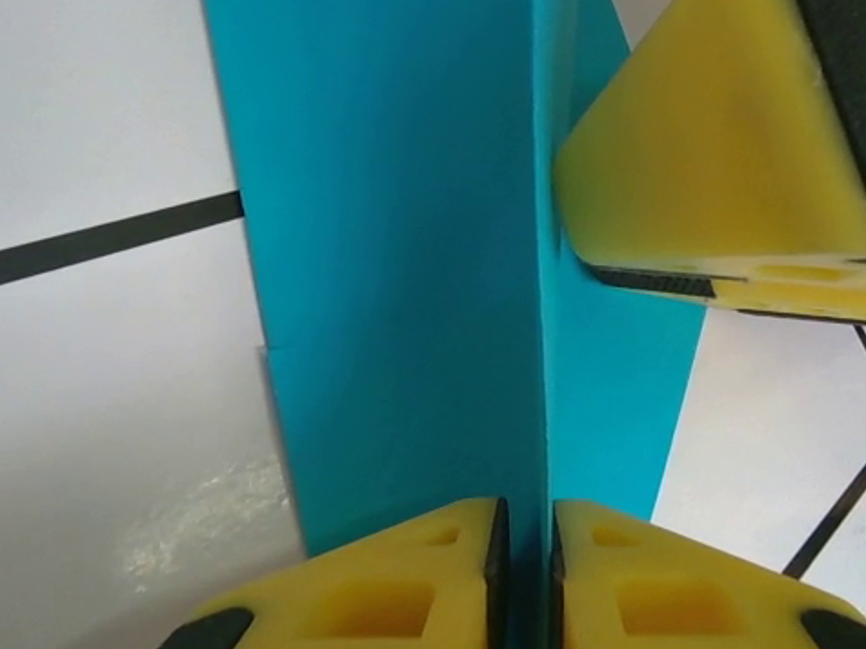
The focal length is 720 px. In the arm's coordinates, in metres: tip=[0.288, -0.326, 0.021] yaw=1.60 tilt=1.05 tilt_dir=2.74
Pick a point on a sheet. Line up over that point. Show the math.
Sheet: at (393, 191)
Where the gripper would land: (526, 531)
Offset right in the picture ≈ -0.018 m
Offset up in the picture ≈ 0.051 m
Picture right, in the arm's axes = (cos(yaw), sin(yaw)) = (cos(1.60), sin(1.60)) = (-0.029, 1.000)
Picture up, in the arm's axes = (-sin(yaw), cos(yaw)) = (-1.000, -0.029)
Move = offset right × picture right + offset up × picture up = -0.018 × (-0.029, 1.000) + 0.051 × (-1.000, -0.029) = (-0.050, -0.019) m
New position = tip + move = (0.288, -0.326) + (-0.050, -0.019) = (0.238, -0.345) m
Length of the move = √((-0.050)² + (-0.019)²) = 0.053 m
Lined up to begin with (within 0.02 m)? 0.053 ≥ 0.02, so no
